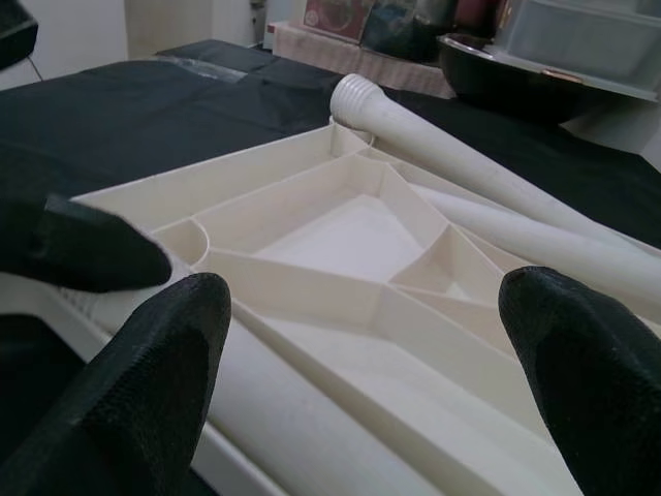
Prompt: Range to the spot at [170, 94]? Round it. Reply in plain English.
Response: The spot at [170, 94] sits about 49 cm away.

Prompt: In this picture, how far from the camera is the spot at [205, 368]? Round it. Reply in plain English.
Response: Depth: 8 cm.

Prompt: What distance separates the spot at [478, 174] from the camera? Round it. Reply in plain English.
Response: Approximately 36 cm.

Prompt: Find the real distance, not the image one, between the spot at [478, 174] and the spot at [23, 344]. Round it. Reply in plain English.
Response: My estimate is 33 cm.

